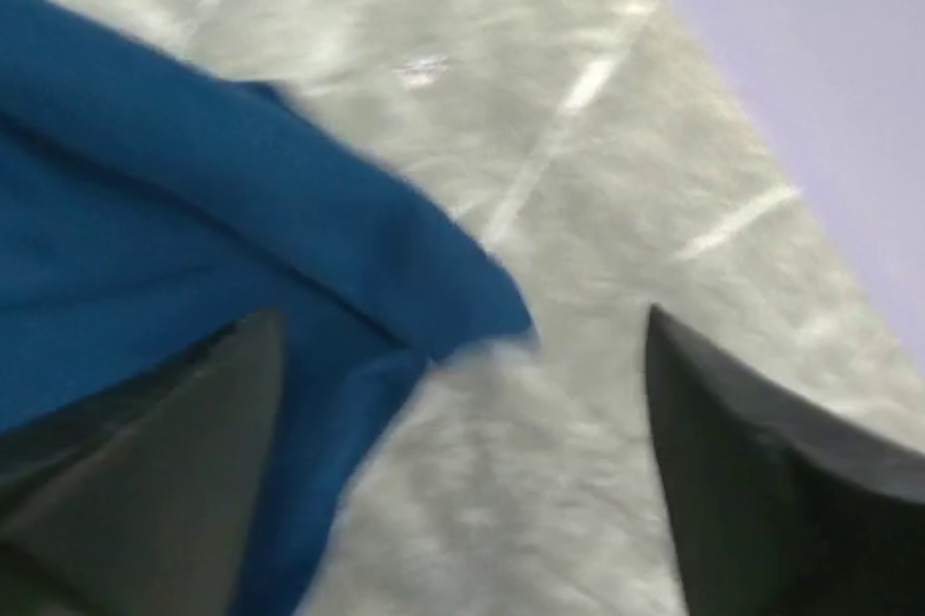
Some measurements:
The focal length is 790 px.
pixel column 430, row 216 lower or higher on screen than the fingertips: higher
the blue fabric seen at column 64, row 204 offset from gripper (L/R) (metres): 0.09 left
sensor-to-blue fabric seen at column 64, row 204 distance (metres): 0.17
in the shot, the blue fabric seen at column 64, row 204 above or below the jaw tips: above
